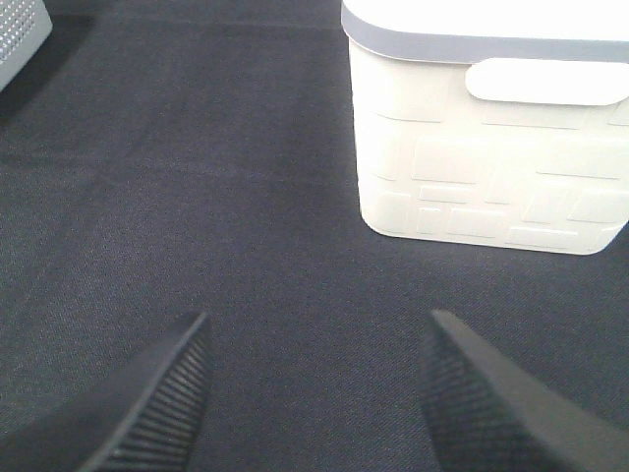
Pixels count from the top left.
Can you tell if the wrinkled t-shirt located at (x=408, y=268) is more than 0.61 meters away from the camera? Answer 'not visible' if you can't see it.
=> not visible
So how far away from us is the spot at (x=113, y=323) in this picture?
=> 0.407 meters
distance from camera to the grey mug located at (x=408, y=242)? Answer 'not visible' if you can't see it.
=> not visible
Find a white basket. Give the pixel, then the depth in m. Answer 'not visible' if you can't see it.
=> (x=482, y=138), 0.347 meters
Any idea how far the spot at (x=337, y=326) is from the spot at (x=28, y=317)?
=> 0.258 meters
